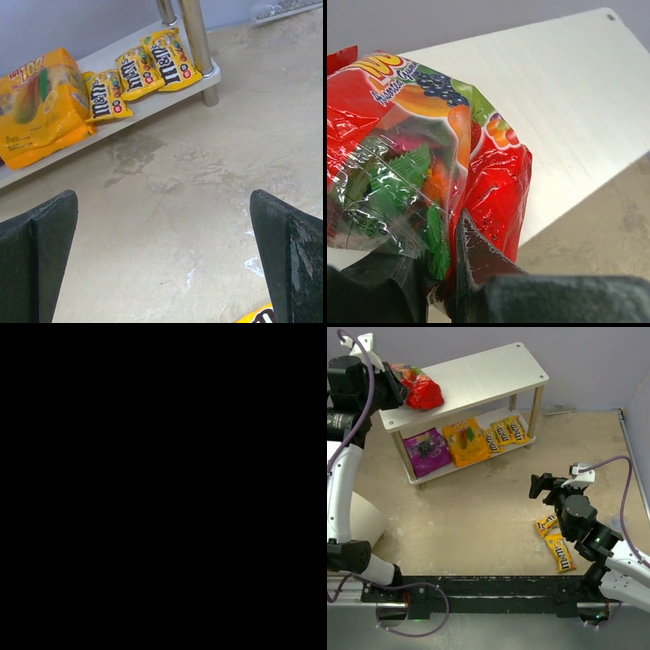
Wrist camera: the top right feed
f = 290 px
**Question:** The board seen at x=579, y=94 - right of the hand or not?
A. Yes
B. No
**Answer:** A

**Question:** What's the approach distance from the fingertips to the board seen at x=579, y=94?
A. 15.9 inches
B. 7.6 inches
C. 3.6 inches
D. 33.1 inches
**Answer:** B

